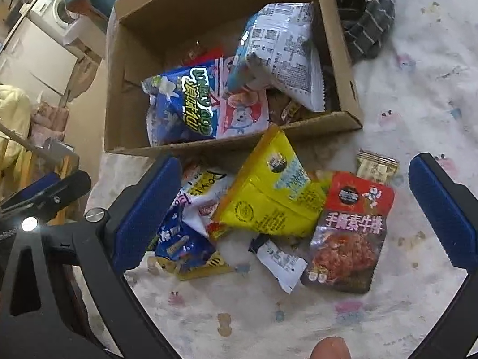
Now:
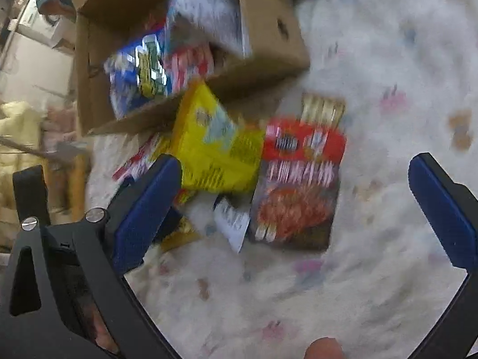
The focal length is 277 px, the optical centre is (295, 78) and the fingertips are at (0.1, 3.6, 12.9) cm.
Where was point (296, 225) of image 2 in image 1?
[346, 270]
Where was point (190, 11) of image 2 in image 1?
[267, 55]
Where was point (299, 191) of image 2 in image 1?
[354, 239]
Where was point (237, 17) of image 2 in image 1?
[308, 70]
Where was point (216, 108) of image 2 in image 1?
[293, 157]
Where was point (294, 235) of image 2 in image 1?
[342, 278]
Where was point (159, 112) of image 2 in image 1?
[207, 146]
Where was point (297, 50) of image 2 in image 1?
[357, 110]
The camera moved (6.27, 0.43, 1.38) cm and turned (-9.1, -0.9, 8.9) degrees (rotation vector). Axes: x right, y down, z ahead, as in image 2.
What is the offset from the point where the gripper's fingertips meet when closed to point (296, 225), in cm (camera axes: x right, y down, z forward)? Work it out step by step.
In image 1: (346, 270)
Lens distortion: too large to triangulate
Depth ≈ 18.4 cm
Right of the camera ≈ 0.1 cm
Down from the camera ≈ 10.9 cm
Offset = (right, down, depth) - fingertips = (0.1, 10.9, 18.4) - (0.1, 3.6, 12.9) = (0.0, 7.3, 5.5) cm
Would the fingertips close on that exact spot? no
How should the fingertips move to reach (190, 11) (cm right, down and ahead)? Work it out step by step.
In image 1: (267, 55)
Lens distortion: too large to triangulate
Depth ≈ 21.8 cm
Right of the camera ≈ -8.8 cm
Down from the camera ≈ -5.6 cm
Offset = (right, down, depth) - fingertips = (-8.8, -5.6, 21.8) - (0.1, 3.6, 12.9) = (-8.9, -9.2, 8.9) cm
Would the fingertips close on that exact spot? no
